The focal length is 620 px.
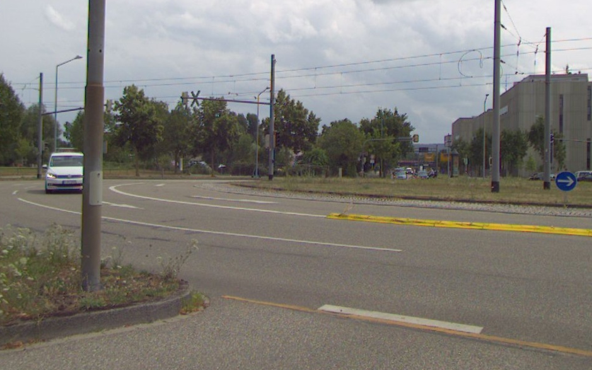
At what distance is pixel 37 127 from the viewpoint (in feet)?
167

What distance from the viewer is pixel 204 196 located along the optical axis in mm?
18664

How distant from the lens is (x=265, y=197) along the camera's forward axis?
19.4m

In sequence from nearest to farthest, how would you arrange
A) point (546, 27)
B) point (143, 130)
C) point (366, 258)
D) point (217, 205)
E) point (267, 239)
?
point (366, 258) < point (267, 239) < point (217, 205) < point (546, 27) < point (143, 130)

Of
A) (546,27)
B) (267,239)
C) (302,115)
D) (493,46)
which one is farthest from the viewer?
(302,115)

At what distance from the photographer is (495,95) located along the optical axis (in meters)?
27.9

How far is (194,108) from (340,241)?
6300 cm

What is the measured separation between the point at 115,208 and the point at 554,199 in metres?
12.8

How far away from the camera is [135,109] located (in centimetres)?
6140

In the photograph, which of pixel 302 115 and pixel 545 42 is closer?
pixel 545 42

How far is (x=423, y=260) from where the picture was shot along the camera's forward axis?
8541mm

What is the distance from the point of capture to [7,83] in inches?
2314

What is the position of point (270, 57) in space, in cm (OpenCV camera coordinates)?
(-184, -876, 4383)

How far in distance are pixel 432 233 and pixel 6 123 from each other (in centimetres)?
5651

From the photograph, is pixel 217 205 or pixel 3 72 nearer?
pixel 217 205

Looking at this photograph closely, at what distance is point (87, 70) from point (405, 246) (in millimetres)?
5446

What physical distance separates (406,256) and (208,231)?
380 centimetres

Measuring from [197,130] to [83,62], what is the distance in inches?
2528

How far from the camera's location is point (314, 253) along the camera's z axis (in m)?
8.97

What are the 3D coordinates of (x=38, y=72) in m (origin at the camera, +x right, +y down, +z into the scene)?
(-21.72, -9.10, 50.57)

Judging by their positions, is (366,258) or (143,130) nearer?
(366,258)

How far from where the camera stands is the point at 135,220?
12.7m

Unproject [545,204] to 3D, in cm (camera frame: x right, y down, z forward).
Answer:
(674, 48, 1745)
